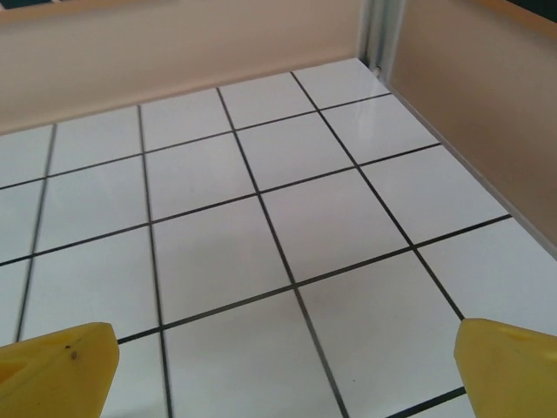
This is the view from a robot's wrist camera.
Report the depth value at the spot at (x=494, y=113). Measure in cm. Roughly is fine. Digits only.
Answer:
33
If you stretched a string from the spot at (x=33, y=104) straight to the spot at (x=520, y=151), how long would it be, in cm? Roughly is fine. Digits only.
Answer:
54
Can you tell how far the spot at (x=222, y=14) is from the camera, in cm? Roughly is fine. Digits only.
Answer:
41
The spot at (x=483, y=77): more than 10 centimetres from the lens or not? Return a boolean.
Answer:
True
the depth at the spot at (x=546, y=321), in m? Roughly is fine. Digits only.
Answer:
0.23
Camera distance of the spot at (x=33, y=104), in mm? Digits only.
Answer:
417
